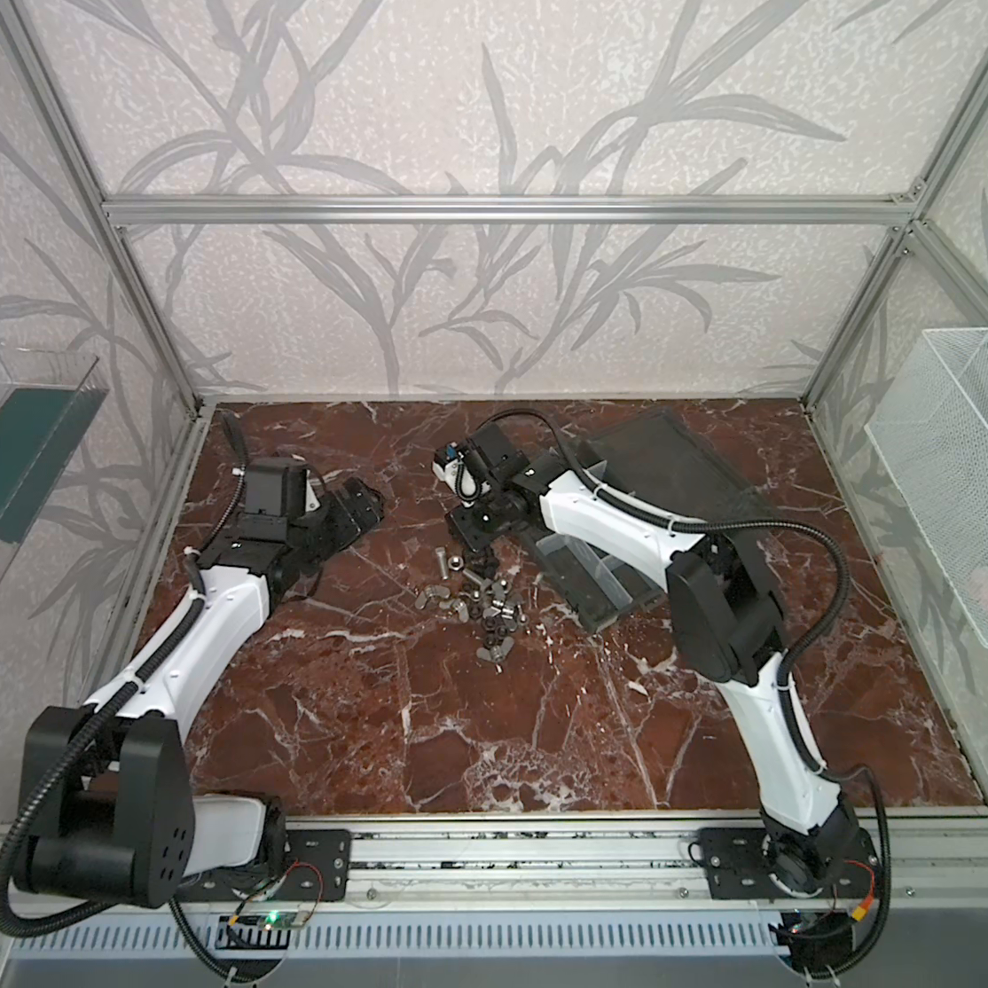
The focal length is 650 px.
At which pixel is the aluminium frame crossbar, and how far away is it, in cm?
(154, 207), 96.2 cm
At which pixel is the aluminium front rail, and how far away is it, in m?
(386, 867), 0.766 m
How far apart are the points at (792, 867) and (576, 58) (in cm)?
96.0
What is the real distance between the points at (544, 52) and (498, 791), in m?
0.93
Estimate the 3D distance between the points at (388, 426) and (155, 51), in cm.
64.1
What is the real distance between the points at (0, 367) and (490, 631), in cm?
70.8
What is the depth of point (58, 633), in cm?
89.5
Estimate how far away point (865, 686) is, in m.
0.90
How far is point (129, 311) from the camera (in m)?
1.07
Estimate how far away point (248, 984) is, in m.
0.69
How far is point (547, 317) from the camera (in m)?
1.15
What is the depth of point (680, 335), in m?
1.18
